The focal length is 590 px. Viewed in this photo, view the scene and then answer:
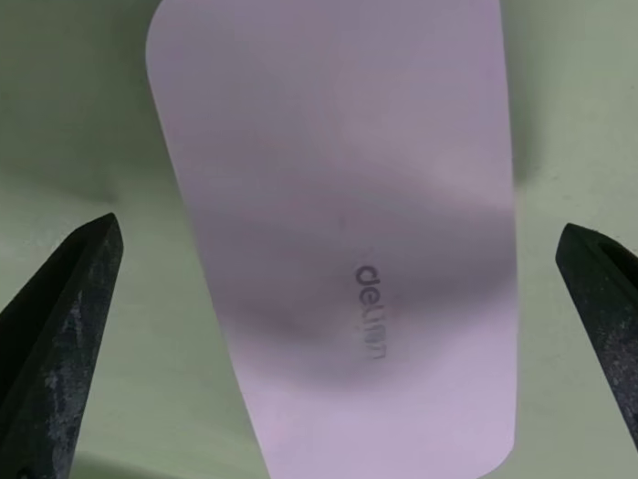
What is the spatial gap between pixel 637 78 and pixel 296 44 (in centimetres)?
8.6

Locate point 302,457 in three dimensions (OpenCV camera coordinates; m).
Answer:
(-0.004, 0.051, 0.137)

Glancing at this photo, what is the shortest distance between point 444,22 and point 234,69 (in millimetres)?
36

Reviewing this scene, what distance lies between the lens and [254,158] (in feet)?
0.343

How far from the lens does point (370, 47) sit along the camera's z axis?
0.100 meters

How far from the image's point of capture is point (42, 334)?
0.084m

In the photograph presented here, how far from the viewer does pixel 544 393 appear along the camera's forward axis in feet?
0.577

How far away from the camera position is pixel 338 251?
11.2 cm

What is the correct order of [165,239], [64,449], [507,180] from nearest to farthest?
[64,449] → [507,180] → [165,239]

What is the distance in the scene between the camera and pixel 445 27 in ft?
0.331

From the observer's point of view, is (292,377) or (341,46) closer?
(341,46)

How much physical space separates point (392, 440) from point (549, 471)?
0.273 ft

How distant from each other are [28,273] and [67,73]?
0.049m

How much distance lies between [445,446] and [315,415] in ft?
0.118

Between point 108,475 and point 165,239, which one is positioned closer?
point 165,239

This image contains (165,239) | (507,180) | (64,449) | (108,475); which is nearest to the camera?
(64,449)

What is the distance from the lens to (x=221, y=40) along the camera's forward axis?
9.8cm

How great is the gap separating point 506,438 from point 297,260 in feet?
0.247

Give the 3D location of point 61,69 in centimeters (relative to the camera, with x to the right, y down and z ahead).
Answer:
(-5.3, -3.5, 12.0)

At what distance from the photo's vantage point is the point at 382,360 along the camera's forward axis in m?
0.124

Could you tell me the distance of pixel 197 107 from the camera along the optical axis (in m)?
0.101

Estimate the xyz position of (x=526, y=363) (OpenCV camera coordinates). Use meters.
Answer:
(0.059, 0.036, 0.170)

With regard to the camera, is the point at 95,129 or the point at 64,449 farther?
the point at 95,129
